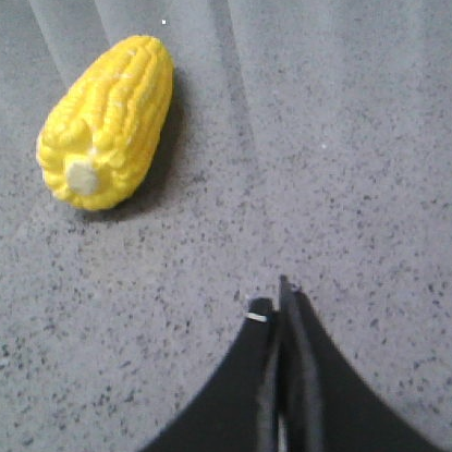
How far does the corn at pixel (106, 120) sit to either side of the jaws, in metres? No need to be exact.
Left: 0.08 m.

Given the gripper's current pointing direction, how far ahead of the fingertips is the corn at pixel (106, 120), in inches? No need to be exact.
5 in.

